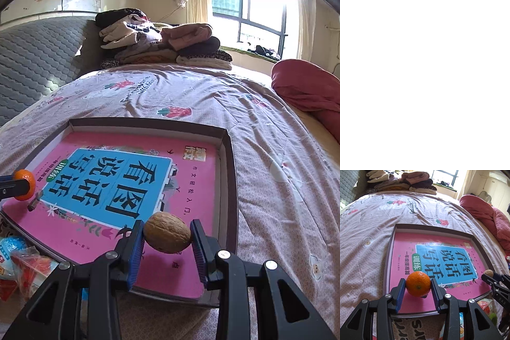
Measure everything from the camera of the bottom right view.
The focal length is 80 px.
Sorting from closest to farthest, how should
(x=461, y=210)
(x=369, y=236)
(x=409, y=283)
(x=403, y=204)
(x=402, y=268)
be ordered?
(x=409, y=283), (x=402, y=268), (x=369, y=236), (x=403, y=204), (x=461, y=210)

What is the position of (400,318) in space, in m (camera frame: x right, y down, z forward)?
(-0.031, 0.085, 0.081)

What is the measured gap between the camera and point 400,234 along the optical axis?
0.737 feet

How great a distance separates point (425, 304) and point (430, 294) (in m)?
0.02

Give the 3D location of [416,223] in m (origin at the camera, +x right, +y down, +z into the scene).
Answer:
(-0.030, -0.119, 0.288)

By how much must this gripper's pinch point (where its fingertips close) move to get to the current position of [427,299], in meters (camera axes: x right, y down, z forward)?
(0.015, 0.039, 0.005)

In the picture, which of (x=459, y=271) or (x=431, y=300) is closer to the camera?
(x=431, y=300)

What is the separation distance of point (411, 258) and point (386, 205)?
356 mm

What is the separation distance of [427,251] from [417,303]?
0.13m

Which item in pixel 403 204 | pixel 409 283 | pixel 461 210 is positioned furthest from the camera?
pixel 461 210

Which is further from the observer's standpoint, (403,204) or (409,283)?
(403,204)

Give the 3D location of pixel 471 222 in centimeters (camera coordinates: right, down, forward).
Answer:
(33.4, -23.8, 47.7)

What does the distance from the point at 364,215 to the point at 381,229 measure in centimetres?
17.3

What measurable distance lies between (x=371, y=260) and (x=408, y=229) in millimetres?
140

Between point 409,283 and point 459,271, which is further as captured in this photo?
point 459,271

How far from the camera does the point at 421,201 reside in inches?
18.04

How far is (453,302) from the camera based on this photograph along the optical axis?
66 millimetres

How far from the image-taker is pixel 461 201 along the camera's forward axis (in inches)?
26.52

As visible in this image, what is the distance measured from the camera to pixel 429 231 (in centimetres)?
25.1

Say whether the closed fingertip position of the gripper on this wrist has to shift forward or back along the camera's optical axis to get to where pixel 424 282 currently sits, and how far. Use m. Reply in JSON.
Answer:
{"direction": "back", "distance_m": 0.019}

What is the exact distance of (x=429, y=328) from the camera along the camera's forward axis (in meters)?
0.10

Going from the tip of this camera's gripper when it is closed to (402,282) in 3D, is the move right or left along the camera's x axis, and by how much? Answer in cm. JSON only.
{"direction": "left", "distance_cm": 2.1}

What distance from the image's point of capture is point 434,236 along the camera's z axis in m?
0.26

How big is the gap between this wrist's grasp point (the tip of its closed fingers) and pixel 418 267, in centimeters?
4.9

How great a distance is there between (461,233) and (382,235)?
0.28m

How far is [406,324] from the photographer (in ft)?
0.31

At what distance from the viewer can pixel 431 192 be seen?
2.800ft
